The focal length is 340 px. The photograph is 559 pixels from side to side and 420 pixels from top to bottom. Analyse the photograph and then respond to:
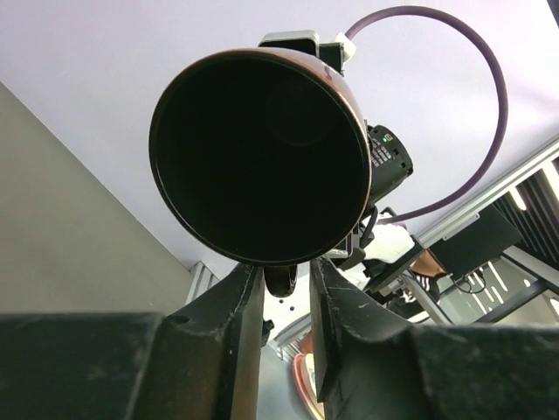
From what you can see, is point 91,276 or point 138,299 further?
point 138,299

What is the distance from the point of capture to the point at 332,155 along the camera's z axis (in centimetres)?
14.7

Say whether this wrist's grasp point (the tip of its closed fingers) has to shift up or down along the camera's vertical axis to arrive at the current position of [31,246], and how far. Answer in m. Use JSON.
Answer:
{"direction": "down", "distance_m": 0.027}

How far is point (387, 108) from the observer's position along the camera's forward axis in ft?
2.386

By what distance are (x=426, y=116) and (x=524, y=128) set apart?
243mm

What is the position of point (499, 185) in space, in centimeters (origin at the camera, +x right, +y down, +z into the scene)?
(51.6, -6.1, 81.1)

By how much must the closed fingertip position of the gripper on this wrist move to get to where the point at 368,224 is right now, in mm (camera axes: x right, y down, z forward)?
(96, -3, 242)

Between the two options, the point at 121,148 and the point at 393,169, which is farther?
the point at 121,148

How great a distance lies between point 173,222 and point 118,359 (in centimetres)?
77.3

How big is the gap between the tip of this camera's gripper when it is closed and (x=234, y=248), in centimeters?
3.6

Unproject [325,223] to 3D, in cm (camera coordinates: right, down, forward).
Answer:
(1.4, 0.4, 11.9)

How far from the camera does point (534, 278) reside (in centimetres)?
385.1

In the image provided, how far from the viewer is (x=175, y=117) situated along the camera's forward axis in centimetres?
10.8

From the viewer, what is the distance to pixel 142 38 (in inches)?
25.64

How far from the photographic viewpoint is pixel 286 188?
0.492 feet

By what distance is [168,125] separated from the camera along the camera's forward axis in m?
0.106

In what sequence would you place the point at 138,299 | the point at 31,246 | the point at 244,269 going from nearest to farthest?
the point at 244,269 → the point at 31,246 → the point at 138,299

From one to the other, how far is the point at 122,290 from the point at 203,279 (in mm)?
258

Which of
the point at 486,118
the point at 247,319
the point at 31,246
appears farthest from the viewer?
the point at 486,118

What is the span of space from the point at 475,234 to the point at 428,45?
509 mm

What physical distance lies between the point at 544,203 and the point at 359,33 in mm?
3706

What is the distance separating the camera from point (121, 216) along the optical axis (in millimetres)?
665

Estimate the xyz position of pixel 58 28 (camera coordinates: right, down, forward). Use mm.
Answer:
(-425, -342, 635)

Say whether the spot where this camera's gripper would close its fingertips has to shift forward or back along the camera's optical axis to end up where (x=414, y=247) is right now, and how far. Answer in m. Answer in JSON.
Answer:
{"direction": "forward", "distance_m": 0.393}

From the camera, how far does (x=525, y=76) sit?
0.733 m

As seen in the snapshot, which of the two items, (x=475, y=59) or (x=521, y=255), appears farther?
(x=521, y=255)

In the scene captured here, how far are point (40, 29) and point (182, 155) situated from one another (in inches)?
28.97
